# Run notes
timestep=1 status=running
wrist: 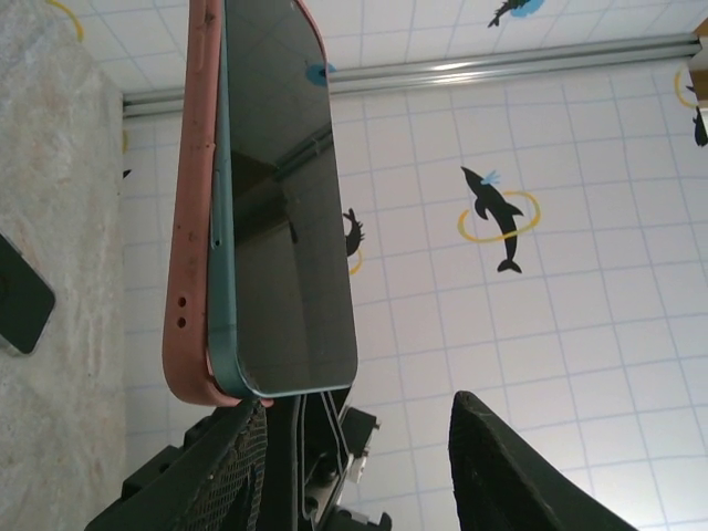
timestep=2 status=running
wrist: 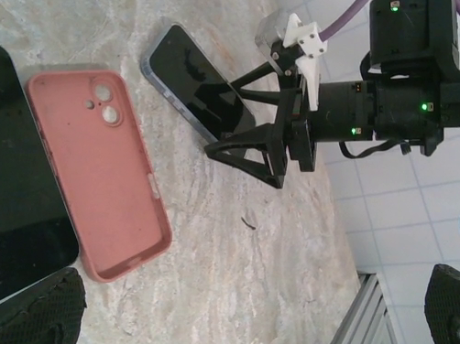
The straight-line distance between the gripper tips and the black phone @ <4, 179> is 184 millimeters.
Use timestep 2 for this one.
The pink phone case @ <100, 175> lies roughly 202 millimeters from the fingertips.
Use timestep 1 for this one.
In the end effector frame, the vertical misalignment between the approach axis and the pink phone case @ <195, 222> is 30 millimeters up.
